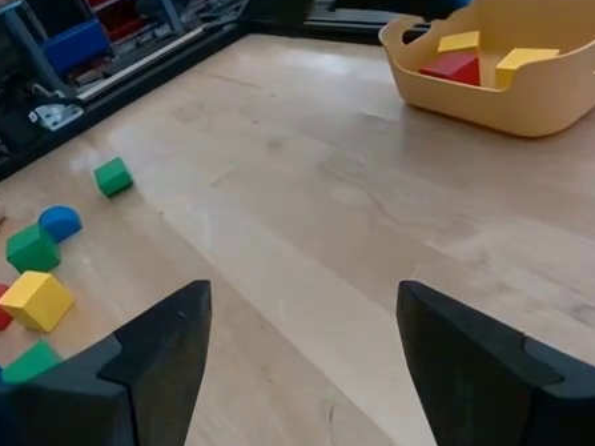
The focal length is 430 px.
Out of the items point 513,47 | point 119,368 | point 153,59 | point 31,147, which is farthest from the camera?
point 153,59

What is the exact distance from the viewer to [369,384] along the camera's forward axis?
0.200 m

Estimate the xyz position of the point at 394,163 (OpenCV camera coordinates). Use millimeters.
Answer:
(69, -43, 317)

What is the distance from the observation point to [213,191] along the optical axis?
36.1 centimetres

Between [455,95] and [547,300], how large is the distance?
0.530ft

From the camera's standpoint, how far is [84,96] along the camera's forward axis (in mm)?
630

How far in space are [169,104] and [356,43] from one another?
0.795 feet

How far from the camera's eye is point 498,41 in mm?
365

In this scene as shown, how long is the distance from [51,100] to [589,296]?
0.642 m

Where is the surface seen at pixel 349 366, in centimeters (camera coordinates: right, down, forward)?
(2.4, 6.8, 20.9)

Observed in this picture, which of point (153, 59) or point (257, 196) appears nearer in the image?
point (257, 196)

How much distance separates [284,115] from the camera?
1.399 ft

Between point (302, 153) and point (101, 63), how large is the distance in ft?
11.643

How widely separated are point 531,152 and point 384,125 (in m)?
0.112

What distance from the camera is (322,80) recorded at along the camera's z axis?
0.460 meters

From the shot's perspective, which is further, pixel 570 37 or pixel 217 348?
pixel 570 37

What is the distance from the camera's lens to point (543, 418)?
0.200ft

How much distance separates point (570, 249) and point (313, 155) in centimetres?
19.2

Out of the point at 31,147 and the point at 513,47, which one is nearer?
the point at 513,47

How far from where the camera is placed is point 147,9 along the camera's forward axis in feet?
10.505

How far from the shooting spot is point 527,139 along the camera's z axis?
29.6cm

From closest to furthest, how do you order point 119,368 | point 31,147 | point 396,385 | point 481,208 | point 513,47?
point 119,368, point 396,385, point 481,208, point 513,47, point 31,147

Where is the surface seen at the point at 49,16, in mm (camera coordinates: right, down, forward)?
(-1896, -1583, 3154)
